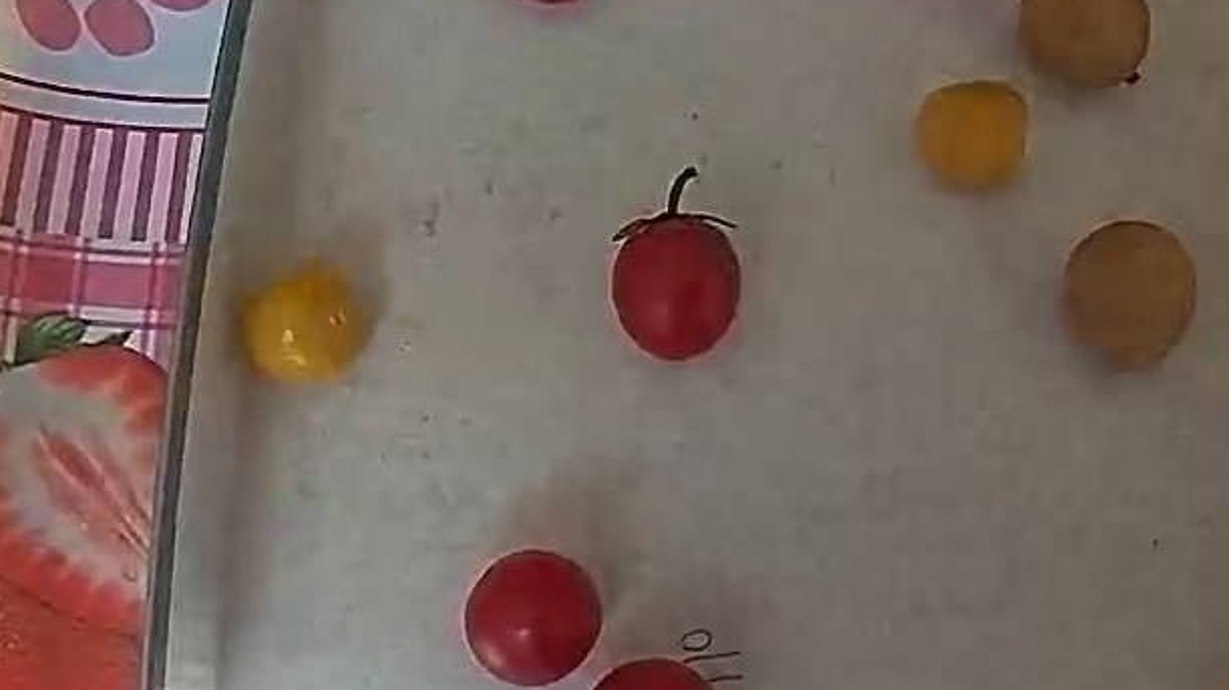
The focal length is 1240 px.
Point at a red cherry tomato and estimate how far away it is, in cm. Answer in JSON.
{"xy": [536, 618], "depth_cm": 19.0}
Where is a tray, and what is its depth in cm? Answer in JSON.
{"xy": [982, 572], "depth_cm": 21.3}
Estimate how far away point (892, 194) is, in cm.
22.5
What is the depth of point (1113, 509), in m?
0.216
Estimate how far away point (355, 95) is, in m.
0.227
